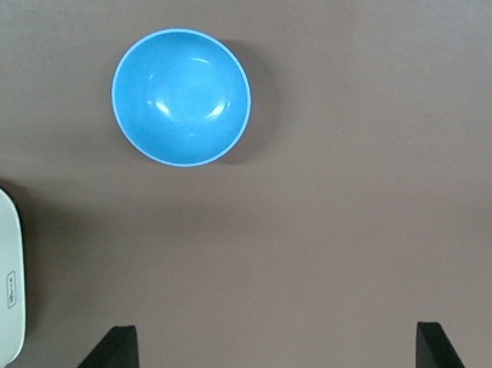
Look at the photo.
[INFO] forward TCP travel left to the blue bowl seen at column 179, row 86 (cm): 35
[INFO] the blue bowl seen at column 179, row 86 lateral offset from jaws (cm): left: 13
